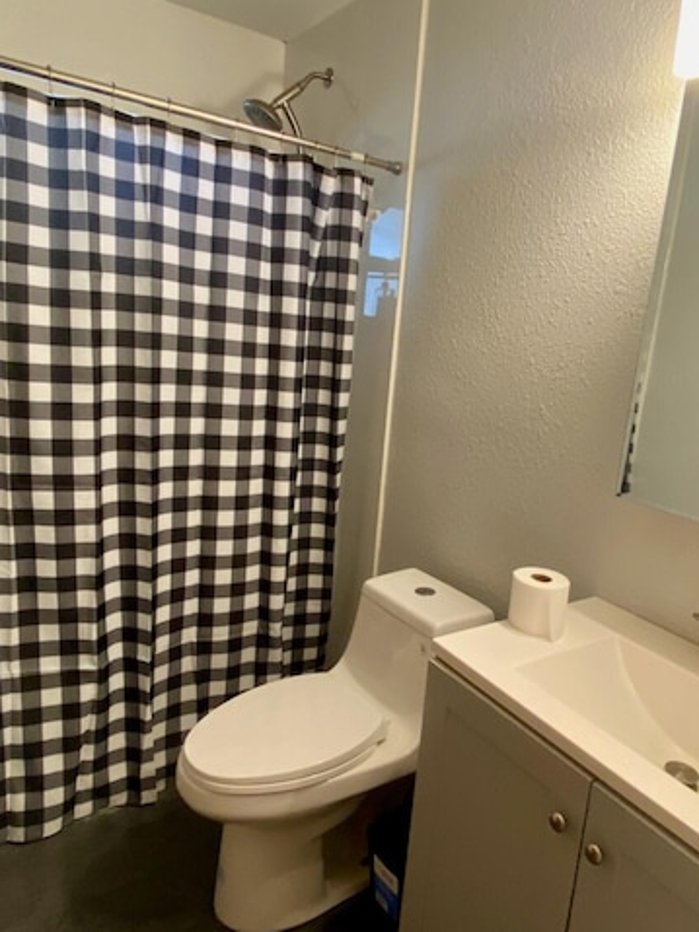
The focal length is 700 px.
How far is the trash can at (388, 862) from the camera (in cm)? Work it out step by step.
Opposite edges: (404, 801), (394, 925)
True size: about 27.8 cm
Apparent size = sqrt((404 - 394)^2 + (925 - 801)^2) = 124 px
Depth = focal length * true size / apparent size = 700 * 27.8 / 124 = 156.9 cm
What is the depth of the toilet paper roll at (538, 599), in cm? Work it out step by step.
Opposite edges: (538, 567), (538, 639)
True size: about 13.1 cm
Apparent size = 639 - 567 = 72 px
Depth = focal length * true size / apparent size = 700 * 13.1 / 72 = 127.4 cm
